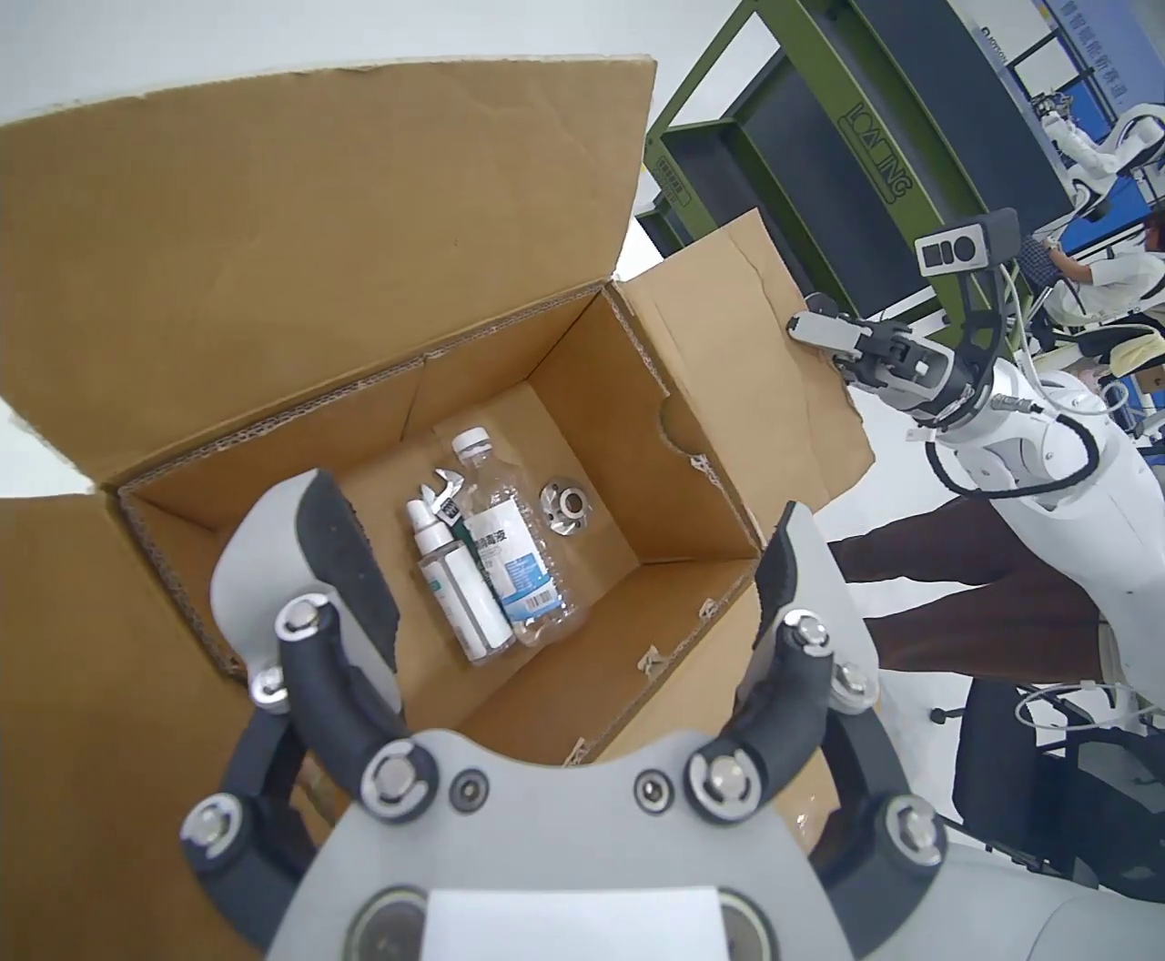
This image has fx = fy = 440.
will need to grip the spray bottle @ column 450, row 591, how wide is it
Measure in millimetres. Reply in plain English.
The spray bottle @ column 450, row 591 measures 39 millimetres across.
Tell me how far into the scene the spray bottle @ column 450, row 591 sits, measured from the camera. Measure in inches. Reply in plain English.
The distance from the camera to the spray bottle @ column 450, row 591 is 13.1 inches.
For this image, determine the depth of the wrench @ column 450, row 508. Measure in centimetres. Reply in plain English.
From where the picture was taken, the wrench @ column 450, row 508 is about 37.0 centimetres away.
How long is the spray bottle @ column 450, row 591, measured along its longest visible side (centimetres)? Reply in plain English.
The maximum extent of the spray bottle @ column 450, row 591 is roughly 13.6 centimetres.
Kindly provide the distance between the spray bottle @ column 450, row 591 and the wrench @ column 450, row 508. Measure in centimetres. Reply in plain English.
The actual distance between the spray bottle @ column 450, row 591 and the wrench @ column 450, row 508 is close to 7.4 centimetres.
